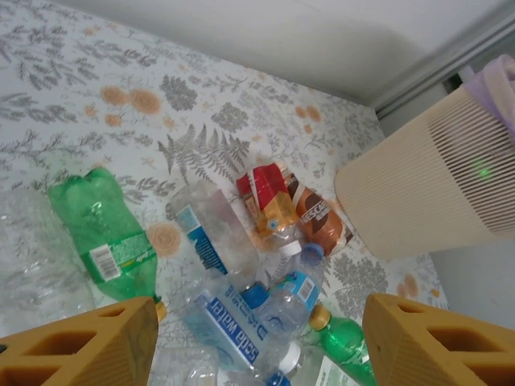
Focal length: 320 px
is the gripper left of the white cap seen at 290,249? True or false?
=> true
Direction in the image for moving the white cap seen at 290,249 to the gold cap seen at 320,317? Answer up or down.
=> down
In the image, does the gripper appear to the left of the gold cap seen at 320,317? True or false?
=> true
